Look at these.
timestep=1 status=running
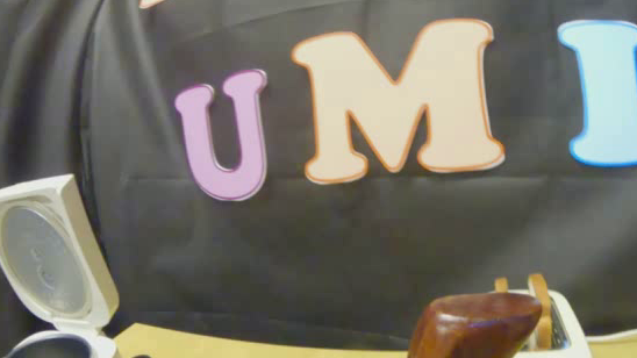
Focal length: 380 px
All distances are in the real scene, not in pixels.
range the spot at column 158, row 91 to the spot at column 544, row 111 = 34.7 in
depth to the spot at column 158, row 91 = 34.8 in
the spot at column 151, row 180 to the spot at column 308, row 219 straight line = 18.3 in
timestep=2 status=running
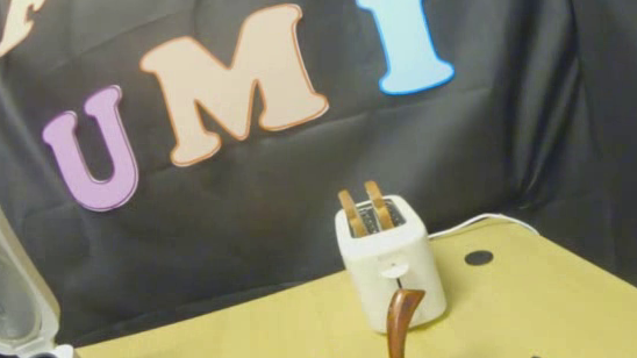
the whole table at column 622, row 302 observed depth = 14.6 in
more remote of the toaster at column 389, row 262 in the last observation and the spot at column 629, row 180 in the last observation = The spot at column 629, row 180 in the last observation
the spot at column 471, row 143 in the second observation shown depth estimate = 30.3 in
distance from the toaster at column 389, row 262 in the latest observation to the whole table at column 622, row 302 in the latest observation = 13.8 in
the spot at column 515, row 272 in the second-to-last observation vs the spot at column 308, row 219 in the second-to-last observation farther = The spot at column 308, row 219 in the second-to-last observation
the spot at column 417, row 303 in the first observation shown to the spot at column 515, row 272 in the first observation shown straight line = 8.0 in
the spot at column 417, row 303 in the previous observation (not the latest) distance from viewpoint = 26.4 in
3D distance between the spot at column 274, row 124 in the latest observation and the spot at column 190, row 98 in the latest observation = 8.3 in
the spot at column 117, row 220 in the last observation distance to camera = 32.9 in
